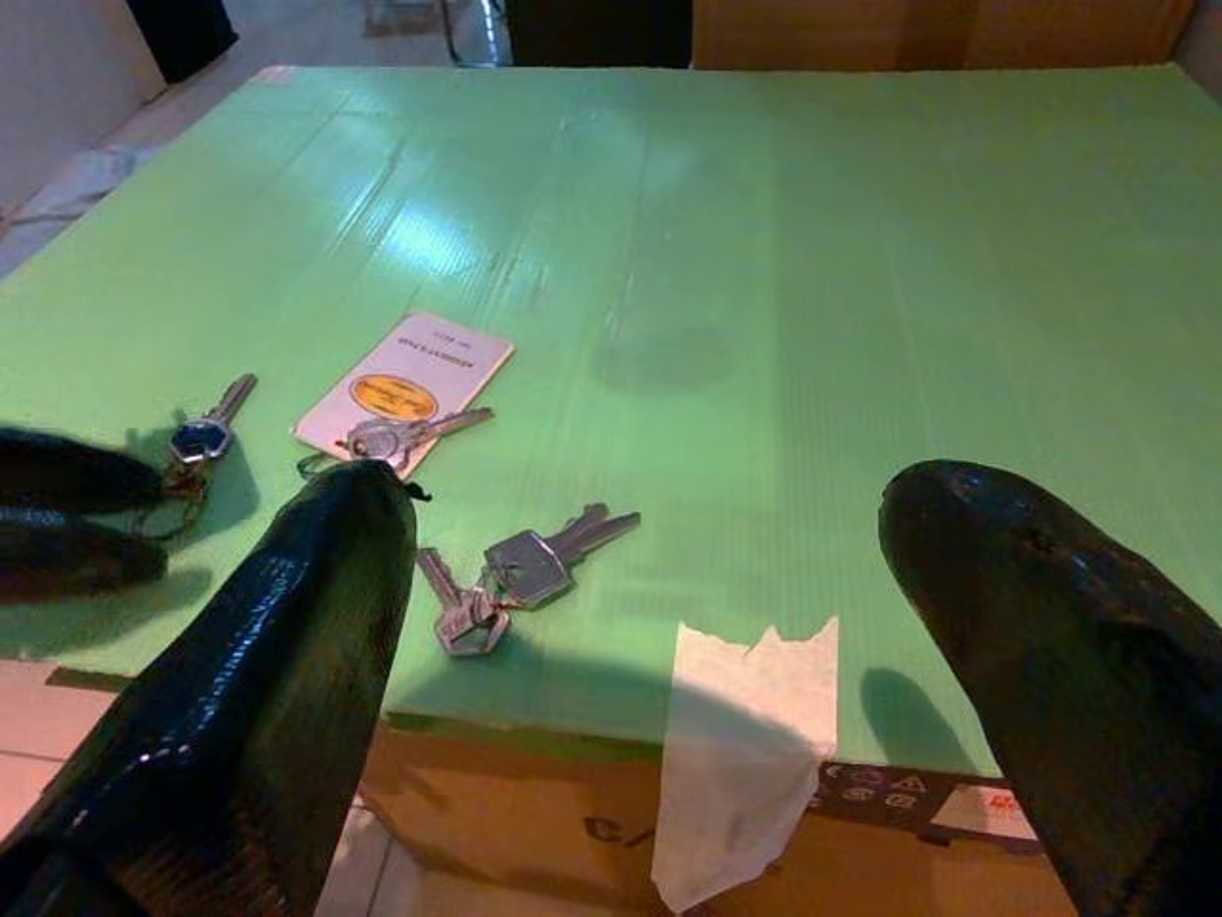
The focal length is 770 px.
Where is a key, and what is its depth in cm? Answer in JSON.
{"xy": [531, 564], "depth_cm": 23.2}
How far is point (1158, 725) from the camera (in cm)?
6.0
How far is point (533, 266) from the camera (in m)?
0.35
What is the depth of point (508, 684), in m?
0.21
